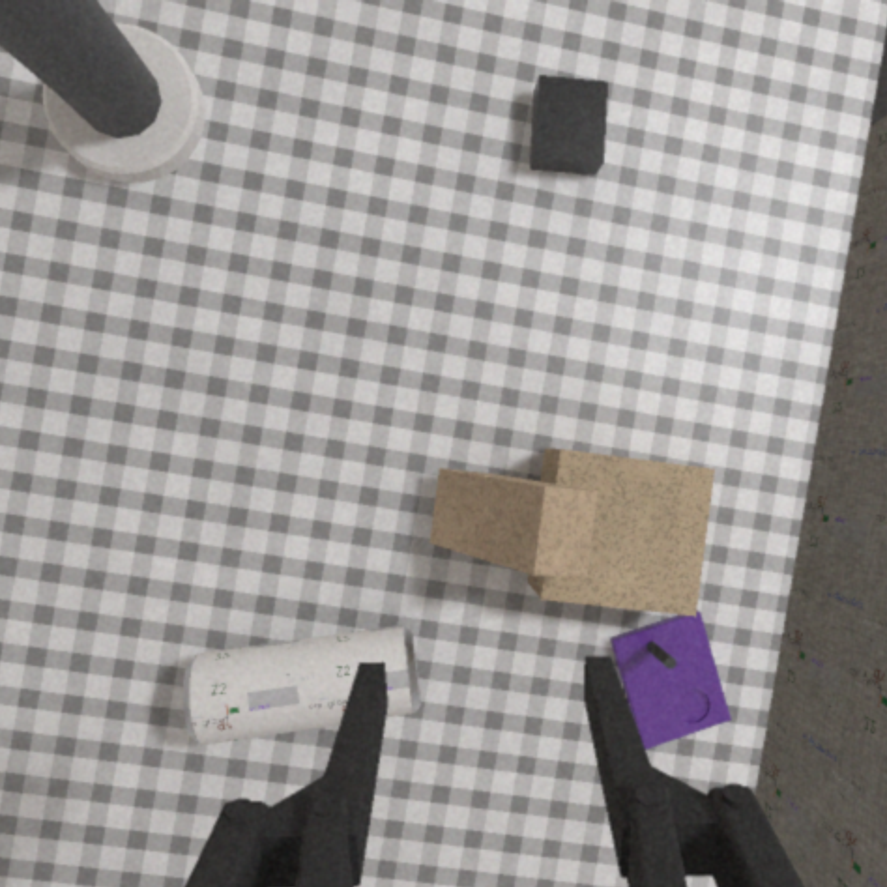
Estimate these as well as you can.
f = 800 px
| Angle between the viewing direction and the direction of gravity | 3° |
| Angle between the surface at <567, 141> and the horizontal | 0° |
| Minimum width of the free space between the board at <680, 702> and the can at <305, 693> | 129mm |
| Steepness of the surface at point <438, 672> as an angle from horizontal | 0° |
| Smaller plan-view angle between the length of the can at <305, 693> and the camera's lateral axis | 7° |
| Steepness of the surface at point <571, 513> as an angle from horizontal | 32° |
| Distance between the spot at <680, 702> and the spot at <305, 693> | 246mm |
